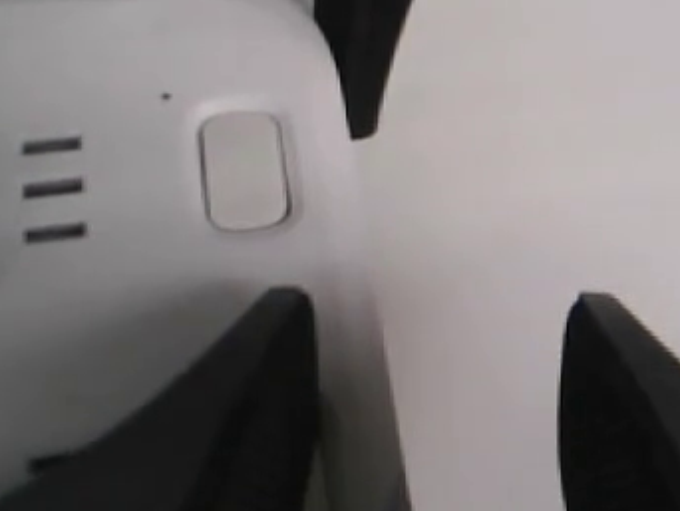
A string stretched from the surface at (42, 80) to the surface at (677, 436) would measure 9.5 centimeters.
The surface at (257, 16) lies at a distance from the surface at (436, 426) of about 6.9 centimeters.
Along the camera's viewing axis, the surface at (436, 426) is 15.7 centimeters out.
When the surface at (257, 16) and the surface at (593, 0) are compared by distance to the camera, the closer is the surface at (257, 16).
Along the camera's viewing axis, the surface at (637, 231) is 16.9 centimeters out.
